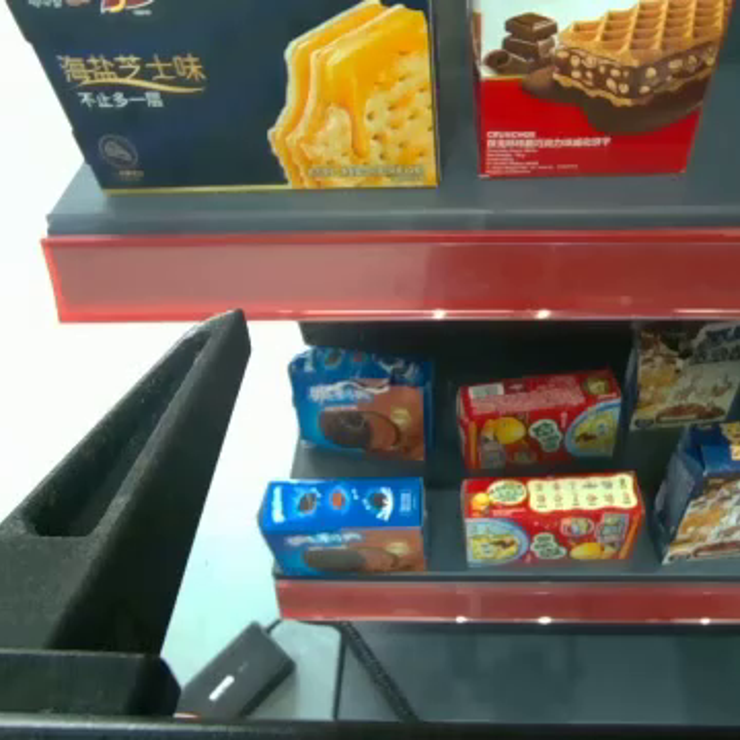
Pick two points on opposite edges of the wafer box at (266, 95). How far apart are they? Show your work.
Physical size ≈ 14.5 cm
Opposite edges: (58, 95), (432, 95)
Size in pixels = 432 − 58 = 374 px
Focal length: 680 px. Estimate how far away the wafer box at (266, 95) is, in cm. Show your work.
Depth = focal length × physical size / size in pixels = 680 × 14.5 / 374 = 26.4 cm
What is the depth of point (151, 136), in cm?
26.8
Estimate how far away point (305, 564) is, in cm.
56.1
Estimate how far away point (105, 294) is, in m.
0.287
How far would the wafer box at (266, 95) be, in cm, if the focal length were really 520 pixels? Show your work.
Depth = focal length × physical size / size in pixels = 520 × 14.5 / 374 = 20.2 cm
